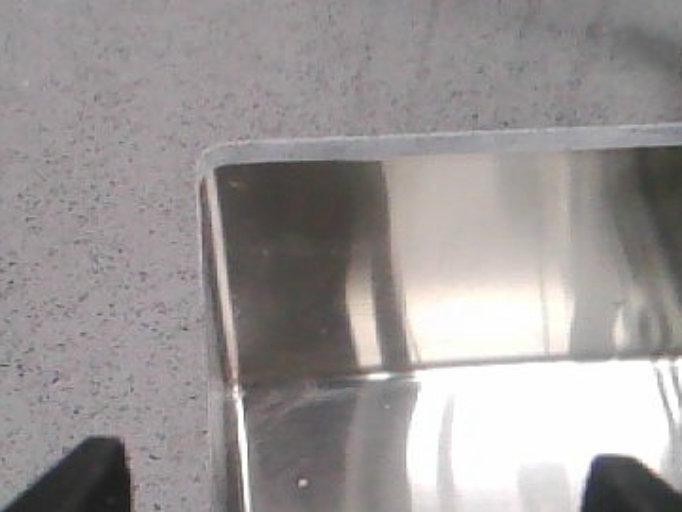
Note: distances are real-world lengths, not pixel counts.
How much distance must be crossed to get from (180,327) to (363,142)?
143 millimetres

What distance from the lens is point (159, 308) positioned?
38.0 cm

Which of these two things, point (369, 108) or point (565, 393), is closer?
point (369, 108)

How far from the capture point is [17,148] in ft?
1.427

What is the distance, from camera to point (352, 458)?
0.556m

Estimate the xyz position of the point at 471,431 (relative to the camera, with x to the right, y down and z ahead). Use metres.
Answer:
(0.079, 0.107, 0.575)

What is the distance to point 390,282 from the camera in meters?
0.530

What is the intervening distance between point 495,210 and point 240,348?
17.0 cm

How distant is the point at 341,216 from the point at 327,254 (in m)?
0.028

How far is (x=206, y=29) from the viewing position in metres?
0.510

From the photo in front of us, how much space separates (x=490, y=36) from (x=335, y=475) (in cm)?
26.7

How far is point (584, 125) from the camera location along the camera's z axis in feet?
1.564

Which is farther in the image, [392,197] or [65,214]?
[392,197]

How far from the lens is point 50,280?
15.16 inches

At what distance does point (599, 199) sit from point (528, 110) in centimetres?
6.6

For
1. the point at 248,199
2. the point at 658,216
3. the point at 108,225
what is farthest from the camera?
the point at 658,216

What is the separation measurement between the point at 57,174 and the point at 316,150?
0.124 metres

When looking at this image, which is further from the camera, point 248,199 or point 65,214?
point 248,199

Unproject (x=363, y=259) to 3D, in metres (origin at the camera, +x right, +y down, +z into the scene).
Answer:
(0.012, 0.002, 0.513)

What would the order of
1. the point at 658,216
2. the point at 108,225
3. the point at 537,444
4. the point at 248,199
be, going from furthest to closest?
the point at 537,444 → the point at 658,216 → the point at 248,199 → the point at 108,225

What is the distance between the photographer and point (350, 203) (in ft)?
1.583

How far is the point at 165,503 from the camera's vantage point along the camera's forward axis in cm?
32.6

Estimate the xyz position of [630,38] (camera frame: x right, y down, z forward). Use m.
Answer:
(0.162, -0.122, 0.531)
